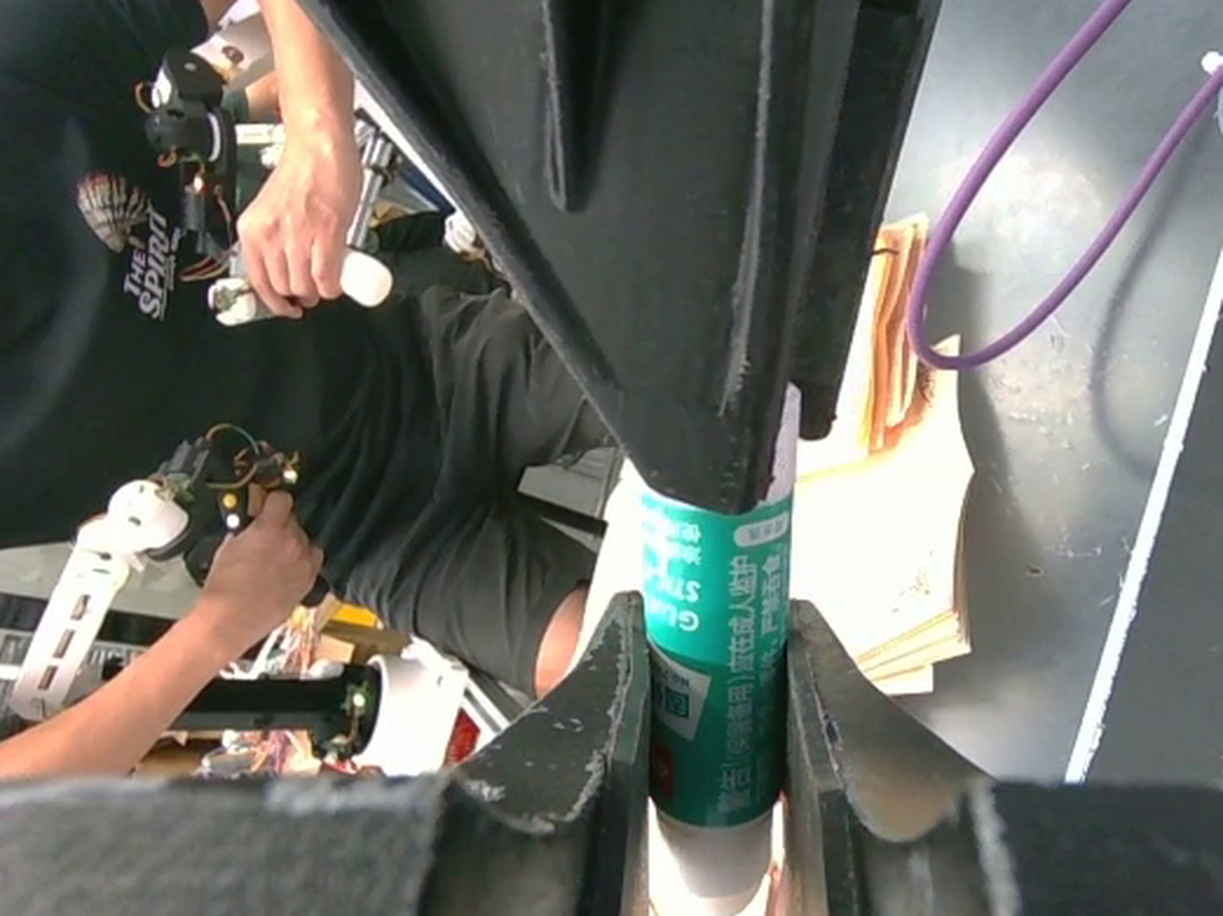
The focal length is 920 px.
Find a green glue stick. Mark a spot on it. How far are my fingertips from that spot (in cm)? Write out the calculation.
Where the fingertips would meet: pixel (724, 612), depth ≈ 14.9 cm
Green glue stick: pixel (713, 565), depth ≈ 10.8 cm
Forward = object depth - fingertip depth = 10.8 - 14.9 = -4.1 cm
Right of the fingertips ≈ -0.1 cm
Down from the fingertips ≈ -1.1 cm
Total distance = sqrt(forward^2 + right^2 + down^2) = sqrt((-4.1)^2 + (-0.1)^2 + (-1.1)^2) = 4.2 cm
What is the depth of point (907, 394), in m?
0.51
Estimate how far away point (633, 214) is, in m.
0.08
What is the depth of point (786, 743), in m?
0.09
